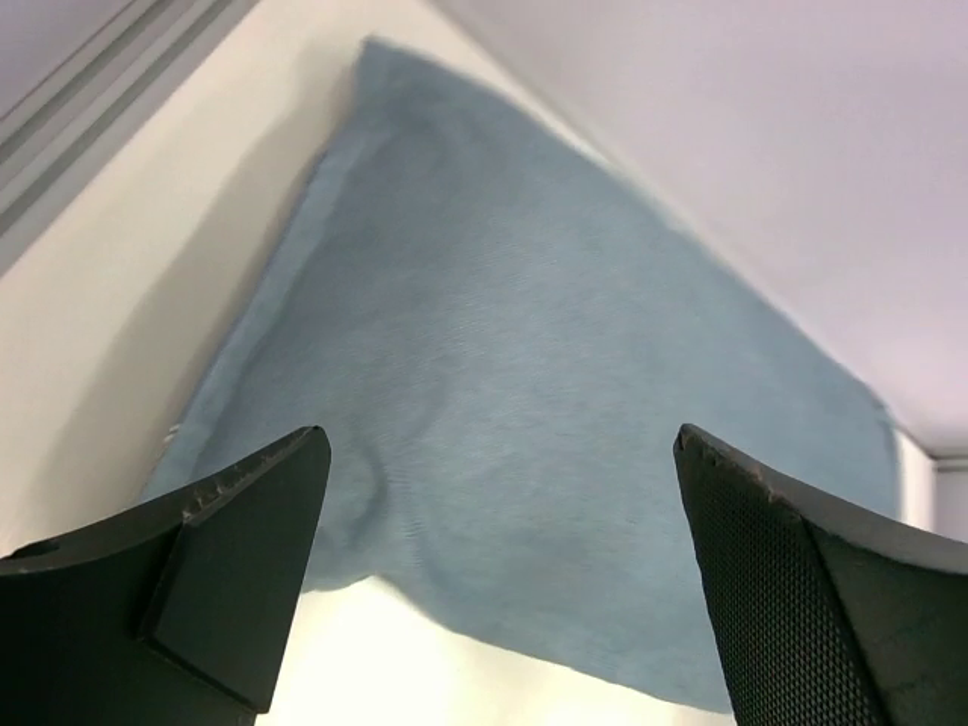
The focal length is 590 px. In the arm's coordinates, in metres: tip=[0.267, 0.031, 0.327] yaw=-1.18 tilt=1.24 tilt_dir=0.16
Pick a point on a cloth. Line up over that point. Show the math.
Cloth: at (499, 348)
Going straight down, the gripper lands at: (250, 505)
Offset right in the picture ≈ 0.100 m
Offset up in the picture ≈ 0.085 m
Picture right, in the arm's axes = (cos(yaw), sin(yaw)) = (cos(-1.18), sin(-1.18)) = (0.381, -0.925)
Picture up, in the arm's axes = (-sin(yaw), cos(yaw)) = (0.925, 0.381)
Move = offset right × picture right + offset up × picture up = 0.100 × (0.381, -0.925) + 0.085 × (0.925, 0.381) = (0.117, -0.060) m
New position = tip + move = (0.267, 0.031) + (0.117, -0.060) = (0.384, -0.029) m
Length of the move = √(0.117² + (-0.060)²) = 0.131 m
Lined up before moving (within 0.02 m)? 0.131 ≥ 0.02, so no
